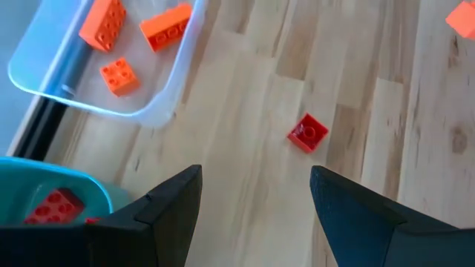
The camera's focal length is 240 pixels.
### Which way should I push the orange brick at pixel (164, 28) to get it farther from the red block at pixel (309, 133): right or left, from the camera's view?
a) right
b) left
b

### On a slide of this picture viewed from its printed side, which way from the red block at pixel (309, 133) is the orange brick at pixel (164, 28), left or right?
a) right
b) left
b

